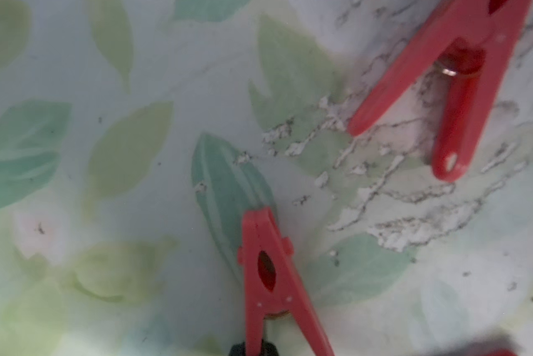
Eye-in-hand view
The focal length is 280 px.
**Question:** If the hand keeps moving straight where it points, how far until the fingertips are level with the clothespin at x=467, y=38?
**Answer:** 1.0 centimeters

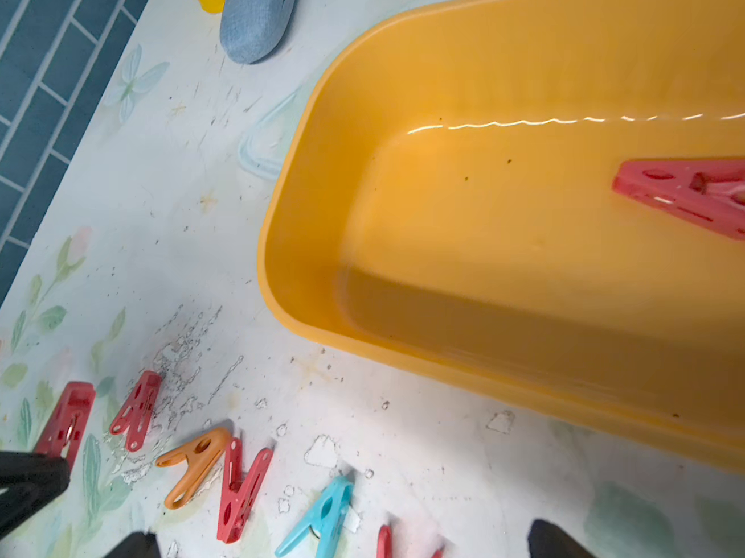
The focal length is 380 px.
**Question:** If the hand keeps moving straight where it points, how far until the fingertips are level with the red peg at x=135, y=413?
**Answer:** 17.2 centimeters

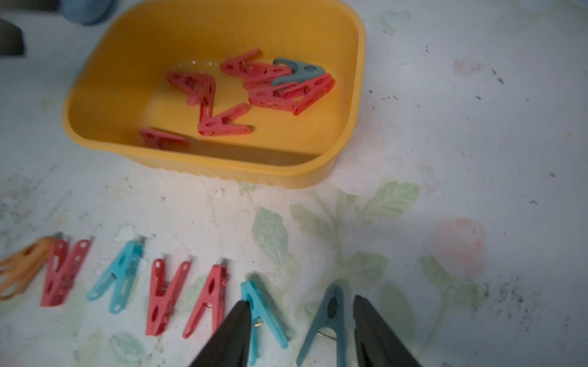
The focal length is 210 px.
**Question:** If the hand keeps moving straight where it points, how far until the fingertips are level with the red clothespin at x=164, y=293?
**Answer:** 6.0 centimeters

